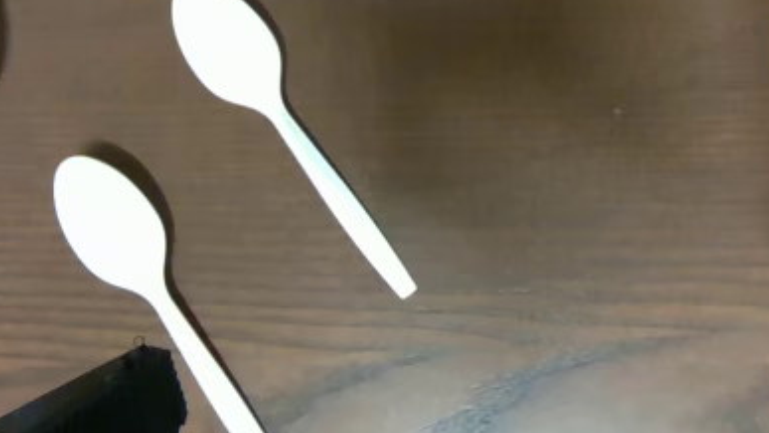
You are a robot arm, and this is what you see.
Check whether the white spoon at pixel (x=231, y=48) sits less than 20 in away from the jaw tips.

Yep

